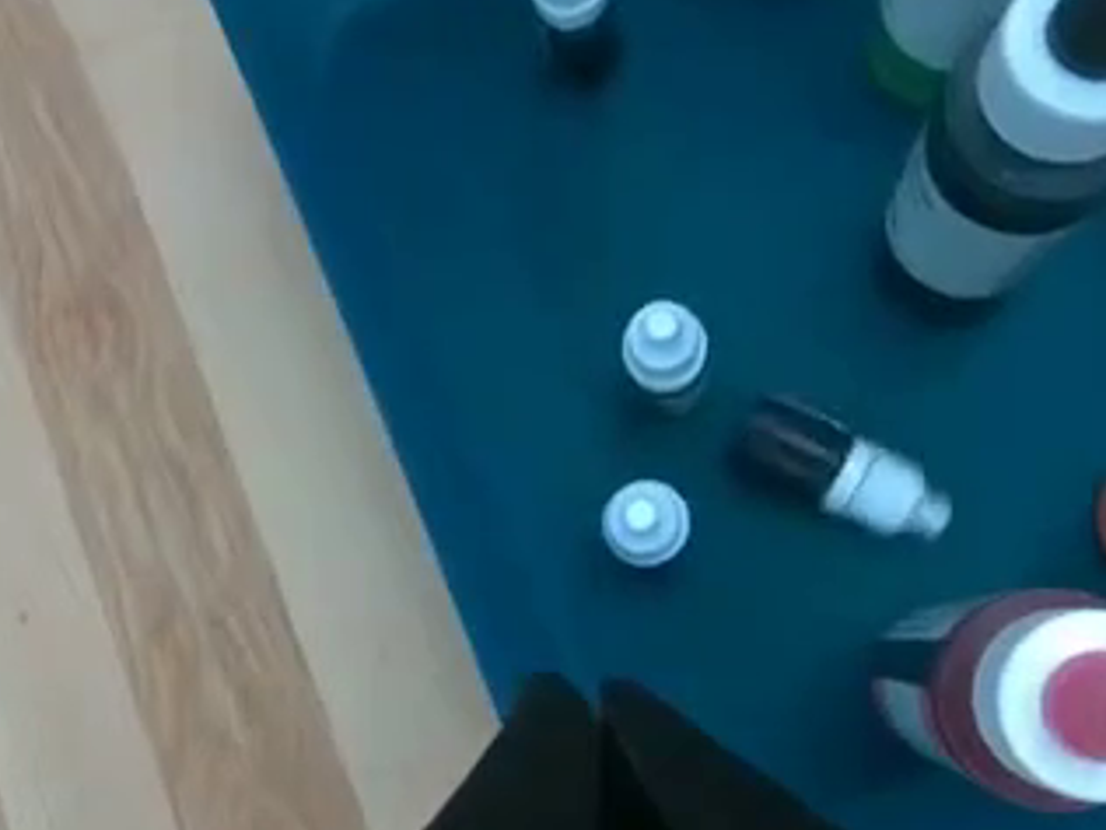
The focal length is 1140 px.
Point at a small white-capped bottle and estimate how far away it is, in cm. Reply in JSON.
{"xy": [642, 520], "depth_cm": 22.5}
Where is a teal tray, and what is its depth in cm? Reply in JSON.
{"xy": [519, 204], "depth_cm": 28.3}
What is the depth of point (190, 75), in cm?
30.5
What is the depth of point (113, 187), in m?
0.306
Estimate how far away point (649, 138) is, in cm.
27.9
